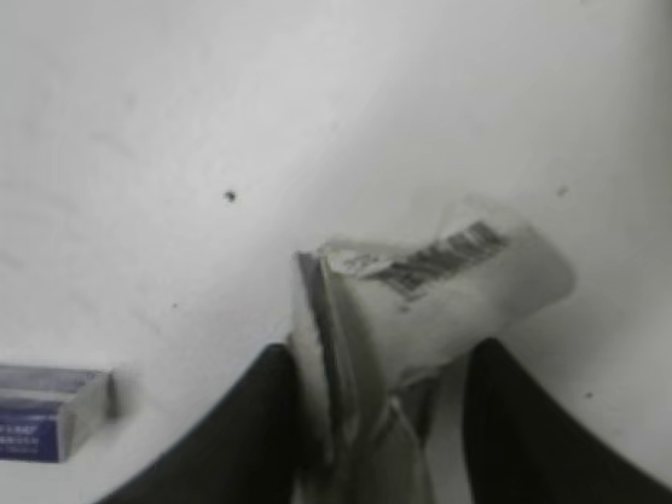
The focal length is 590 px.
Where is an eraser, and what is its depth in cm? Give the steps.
Position in the image: (52, 406)
Opposite edges: (50, 462), (55, 369)
Apparent span = √((55 - 50)² + (462 - 369)²) = 93 px
True span ≈ 1.8 cm
Depth = focal length · true span / apparent span = 590 · 1.8 / 93 = 11.4 cm
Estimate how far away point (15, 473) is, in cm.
12.1
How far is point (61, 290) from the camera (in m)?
0.114
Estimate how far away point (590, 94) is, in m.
0.108
